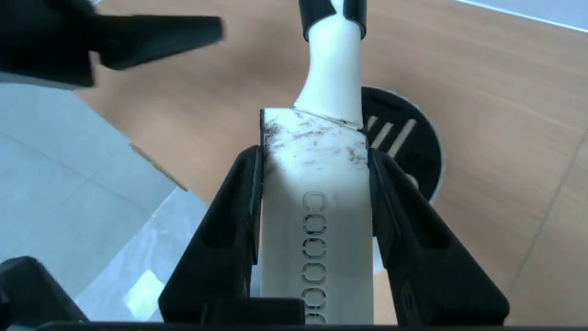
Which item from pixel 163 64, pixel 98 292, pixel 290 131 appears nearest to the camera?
pixel 290 131

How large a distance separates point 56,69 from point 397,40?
0.56m

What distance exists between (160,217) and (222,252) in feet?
4.94

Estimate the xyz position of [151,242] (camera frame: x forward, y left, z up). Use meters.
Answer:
(1.394, 0.650, -0.358)

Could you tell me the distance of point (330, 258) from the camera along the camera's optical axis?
0.12 meters

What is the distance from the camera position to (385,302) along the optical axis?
0.35 m

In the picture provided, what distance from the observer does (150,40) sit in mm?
177

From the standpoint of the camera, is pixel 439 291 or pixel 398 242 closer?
pixel 439 291

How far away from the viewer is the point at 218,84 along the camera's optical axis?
61.6 cm

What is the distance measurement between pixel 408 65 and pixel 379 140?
35.8cm

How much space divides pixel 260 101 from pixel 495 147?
15.47 inches

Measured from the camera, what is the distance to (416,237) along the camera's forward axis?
8.8 cm

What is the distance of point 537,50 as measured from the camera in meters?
0.51

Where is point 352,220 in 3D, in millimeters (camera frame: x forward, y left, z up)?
(119, -24, -22)

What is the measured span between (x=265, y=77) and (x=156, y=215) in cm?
111.5

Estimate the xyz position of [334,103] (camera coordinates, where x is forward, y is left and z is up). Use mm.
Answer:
(128, -18, 26)

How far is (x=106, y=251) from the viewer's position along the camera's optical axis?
4.682 ft

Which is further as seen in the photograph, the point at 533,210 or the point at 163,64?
the point at 163,64

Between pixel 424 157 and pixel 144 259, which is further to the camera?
pixel 144 259

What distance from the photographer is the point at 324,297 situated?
0.11 m

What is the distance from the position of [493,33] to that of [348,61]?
57.0 cm

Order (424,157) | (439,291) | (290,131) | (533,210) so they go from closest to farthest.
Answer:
(439,291) → (290,131) → (424,157) → (533,210)

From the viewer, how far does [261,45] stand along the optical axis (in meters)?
0.65
